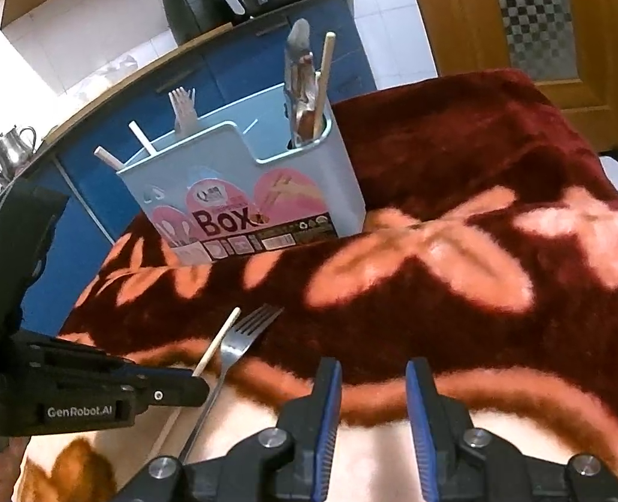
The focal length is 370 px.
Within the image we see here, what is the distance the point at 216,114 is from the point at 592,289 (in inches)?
11.98

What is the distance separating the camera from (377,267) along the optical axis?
22.9 cm

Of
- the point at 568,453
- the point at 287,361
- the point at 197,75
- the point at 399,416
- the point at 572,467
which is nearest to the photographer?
the point at 572,467

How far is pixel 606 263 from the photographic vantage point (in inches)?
5.98

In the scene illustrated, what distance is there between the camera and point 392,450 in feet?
0.457

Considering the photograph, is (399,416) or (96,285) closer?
(399,416)

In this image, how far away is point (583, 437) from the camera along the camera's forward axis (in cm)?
10.2

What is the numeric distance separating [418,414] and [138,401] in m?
0.135

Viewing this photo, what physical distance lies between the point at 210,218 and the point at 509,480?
27.4 cm

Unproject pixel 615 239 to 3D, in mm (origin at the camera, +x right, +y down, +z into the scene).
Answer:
(175, -10, 158)

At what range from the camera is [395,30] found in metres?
1.278

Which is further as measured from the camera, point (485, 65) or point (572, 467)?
point (485, 65)

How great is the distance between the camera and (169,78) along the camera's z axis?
0.810m

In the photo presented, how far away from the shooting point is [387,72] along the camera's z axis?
144.2 cm

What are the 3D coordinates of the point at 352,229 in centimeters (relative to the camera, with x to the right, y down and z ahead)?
(3.3, -1.6, 28.2)

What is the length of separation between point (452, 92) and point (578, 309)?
342 mm

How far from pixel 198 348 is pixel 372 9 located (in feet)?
4.903

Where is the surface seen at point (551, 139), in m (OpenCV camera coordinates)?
(0.196, -0.098, 0.248)

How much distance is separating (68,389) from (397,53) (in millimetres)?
1583

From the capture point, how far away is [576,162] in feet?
0.726

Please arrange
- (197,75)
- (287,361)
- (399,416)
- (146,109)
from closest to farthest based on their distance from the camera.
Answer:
(399,416) < (287,361) < (146,109) < (197,75)

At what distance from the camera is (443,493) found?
0.060 m

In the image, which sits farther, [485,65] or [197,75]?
[485,65]
